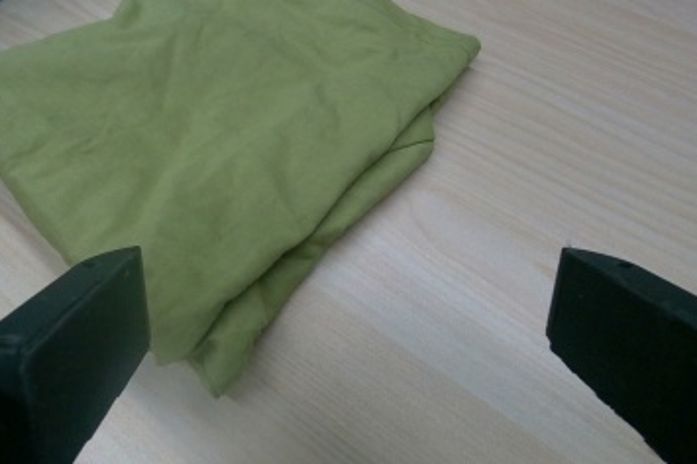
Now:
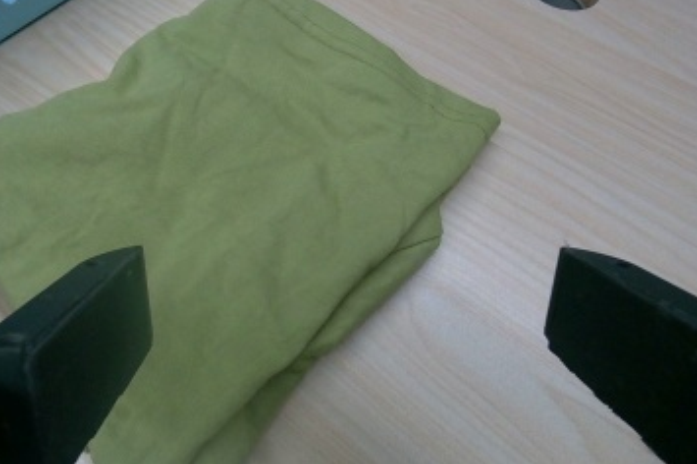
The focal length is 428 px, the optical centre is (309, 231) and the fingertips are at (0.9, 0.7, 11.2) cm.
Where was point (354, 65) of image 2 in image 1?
[343, 2]
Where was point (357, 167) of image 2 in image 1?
[352, 83]
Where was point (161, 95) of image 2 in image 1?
[165, 26]
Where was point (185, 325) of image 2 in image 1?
[200, 209]
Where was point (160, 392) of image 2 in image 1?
[181, 258]
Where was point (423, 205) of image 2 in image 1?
[415, 110]
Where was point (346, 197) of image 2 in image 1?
[344, 106]
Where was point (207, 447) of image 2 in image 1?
[230, 306]
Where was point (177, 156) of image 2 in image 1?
[182, 79]
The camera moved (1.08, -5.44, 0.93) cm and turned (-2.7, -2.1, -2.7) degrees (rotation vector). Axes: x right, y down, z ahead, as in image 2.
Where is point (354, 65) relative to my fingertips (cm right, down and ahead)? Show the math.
In image 1: (343, 2)
Lens distortion: small
Without the rotation = (343, 2) rotated by (2.7, 2.1, 2.7) degrees = (372, -23)
Shift in y = -23 - 65 = -88 px
Pixels from centre = -23 - 231 = -254 px
Depth = (focal length · move down - pixels from centre · move ahead) / shift = (428 · (-5.44) - (-254) · 0.93) / (-88) = (-2328.32 - (-236.22)) / (-88) = -2092.1 / (-88) = 23.8 cm
Right of the camera = (x - centre x) · depth / focal length = (354 - 309) · 23.8 / 428 = 2.5 cm
Down from the camera = (y - centre y) · depth / focal length = (65 - 231) · 23.8 / 428 = -9.2 cm
Offset = (right, down, depth) - fingertips = (2.5, -9.2, 23.8) - (0.9, 0.7, 11.2) = (1.6, -9.9, 12.6) cm
Between the fingers? no
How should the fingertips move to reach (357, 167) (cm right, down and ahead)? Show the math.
In image 1: (352, 83)
Lens distortion: small
Without the rotation = (352, 83) rotated by (2.7, 2.1, 2.7) degrees = (376, 62)
Shift in y = 62 - 167 = -105 px
Pixels from centre = 62 - 231 = -169 px
Depth = (focal length · move down - pixels from centre · move ahead) / shift = (428 · (-5.44) - (-169) · 0.93) / (-105) = (-2328.32 - (-157.17)) / (-105) = -2171.15 / (-105) = 20.7 cm
Right of the camera = (x - centre x) · depth / focal length = (357 - 309) · 20.7 / 428 = 2.3 cm
Down from the camera = (y - centre y) · depth / focal length = (167 - 231) · 20.7 / 428 = -3.1 cm
Offset = (right, down, depth) - fingertips = (2.3, -3.1, 20.7) - (0.9, 0.7, 11.2) = (1.4, -3.8, 9.5) cm
Between the fingers? no
